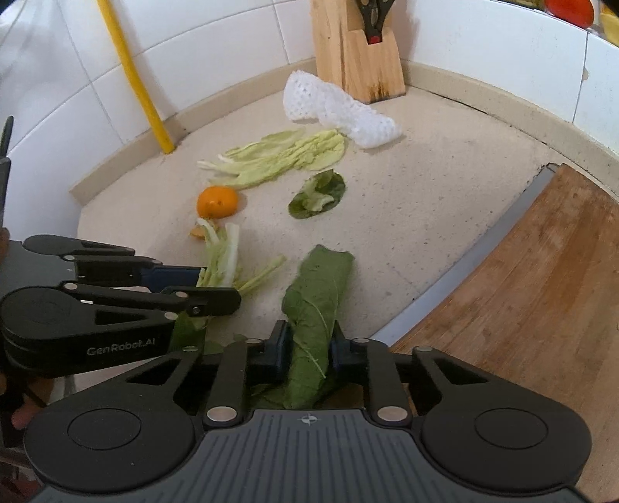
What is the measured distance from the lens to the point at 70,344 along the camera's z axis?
7.8cm

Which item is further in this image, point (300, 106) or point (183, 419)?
point (300, 106)

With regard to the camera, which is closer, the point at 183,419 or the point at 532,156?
the point at 183,419

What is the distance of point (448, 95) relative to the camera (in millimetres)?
337

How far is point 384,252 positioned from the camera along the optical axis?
7.83 inches

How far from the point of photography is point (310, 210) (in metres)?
0.23

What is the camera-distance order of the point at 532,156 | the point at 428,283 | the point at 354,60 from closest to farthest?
the point at 428,283 → the point at 532,156 → the point at 354,60

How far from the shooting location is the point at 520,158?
0.771ft

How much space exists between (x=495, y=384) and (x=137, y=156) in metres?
0.51

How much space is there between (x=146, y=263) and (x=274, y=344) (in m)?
0.12

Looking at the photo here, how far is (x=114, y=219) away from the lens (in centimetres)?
31.0

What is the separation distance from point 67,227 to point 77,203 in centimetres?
5.2

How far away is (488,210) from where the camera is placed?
0.666 feet

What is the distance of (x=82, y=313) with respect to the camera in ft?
0.30

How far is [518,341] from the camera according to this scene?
0.386 feet

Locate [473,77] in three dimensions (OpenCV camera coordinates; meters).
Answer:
(0.230, -0.257, 0.294)

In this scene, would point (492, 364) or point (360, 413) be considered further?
point (492, 364)

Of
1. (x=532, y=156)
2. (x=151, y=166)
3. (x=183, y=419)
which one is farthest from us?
(x=151, y=166)

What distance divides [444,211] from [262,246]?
148 millimetres

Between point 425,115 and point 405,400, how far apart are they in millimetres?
359

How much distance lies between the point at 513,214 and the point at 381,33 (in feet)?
0.97

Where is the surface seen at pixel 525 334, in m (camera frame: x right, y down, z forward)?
(0.115, 0.039, 0.119)

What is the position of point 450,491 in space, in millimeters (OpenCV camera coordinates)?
(23, 38, 32)
